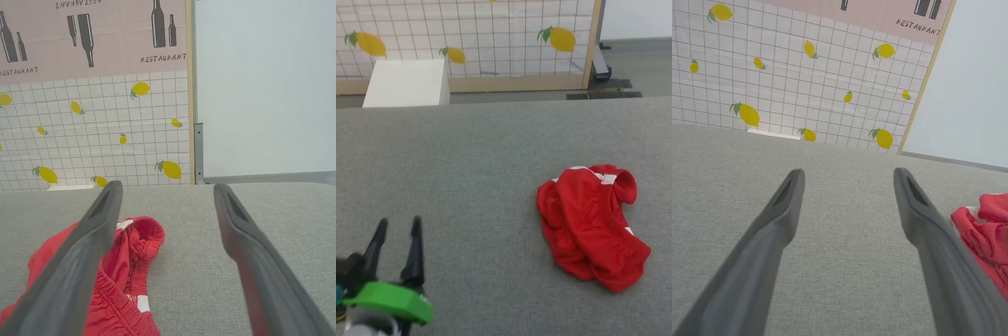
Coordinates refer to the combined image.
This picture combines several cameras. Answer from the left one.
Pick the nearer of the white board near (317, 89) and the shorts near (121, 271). The shorts.
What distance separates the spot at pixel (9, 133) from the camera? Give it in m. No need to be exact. 1.00 m.
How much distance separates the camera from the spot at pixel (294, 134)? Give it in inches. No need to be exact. 43 in.
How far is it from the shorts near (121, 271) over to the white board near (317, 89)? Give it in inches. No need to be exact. 45 in.
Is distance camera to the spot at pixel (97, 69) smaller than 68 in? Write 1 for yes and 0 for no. 1
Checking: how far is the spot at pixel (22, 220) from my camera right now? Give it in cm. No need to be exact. 41 cm.
